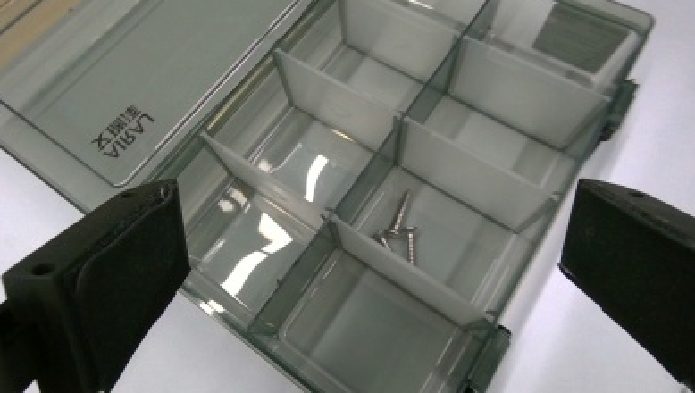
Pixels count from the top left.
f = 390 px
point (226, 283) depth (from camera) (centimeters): 17.2
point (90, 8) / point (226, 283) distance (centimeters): 20.1
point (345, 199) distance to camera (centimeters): 14.2
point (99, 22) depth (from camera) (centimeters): 23.5
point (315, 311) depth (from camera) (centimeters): 16.5
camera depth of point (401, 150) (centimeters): 17.2
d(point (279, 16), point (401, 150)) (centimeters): 12.0
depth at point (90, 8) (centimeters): 23.9
